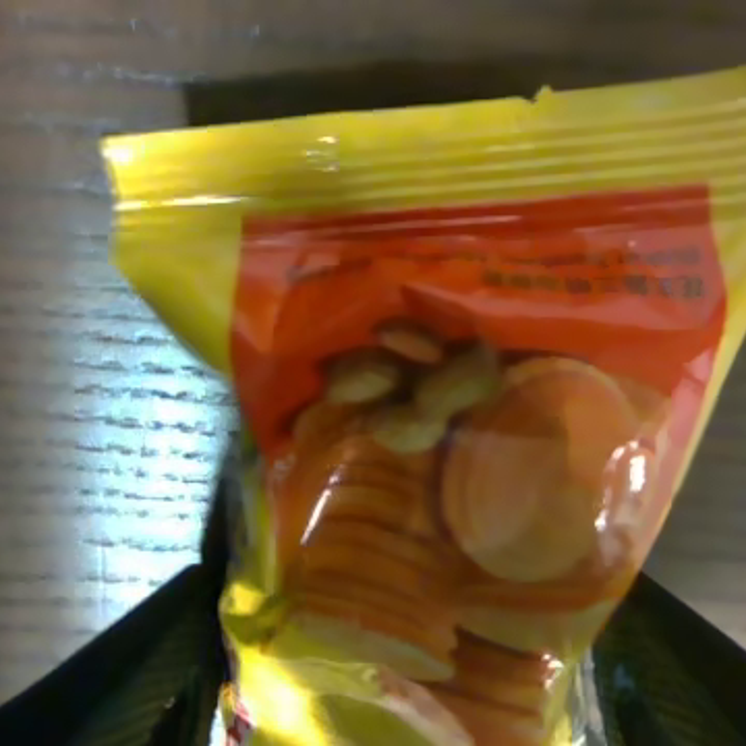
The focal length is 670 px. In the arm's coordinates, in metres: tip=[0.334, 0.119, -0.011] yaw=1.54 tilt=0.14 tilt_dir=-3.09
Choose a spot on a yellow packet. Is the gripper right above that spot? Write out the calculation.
Yellow packet: at (458, 278)
Going straight down, the gripper lands at: (398, 607)
Offset right in the image ≈ 0.006 m
Offset up in the image ≈ 0.051 m
Image right, in the arm's axes = (cos(yaw), sin(yaw)) = (cos(1.54), sin(1.54)) = (0.031, 1.000)
Image up, in the arm's axes = (-sin(yaw), cos(yaw)) = (-1.000, 0.031)
Move = offset right · image right + offset up · image up = 0.006 · (0.031, 1.000) + 0.051 · (-1.000, 0.031) = (-0.051, 0.008) m
New position = tip + move = (0.334, 0.119) + (-0.051, 0.008) = (0.283, 0.127) m
Length of the move = √((-0.051)² + 0.008²) = 0.052 m
Lined up (within 0.02 m)? 0.052 ≥ 0.02, so no
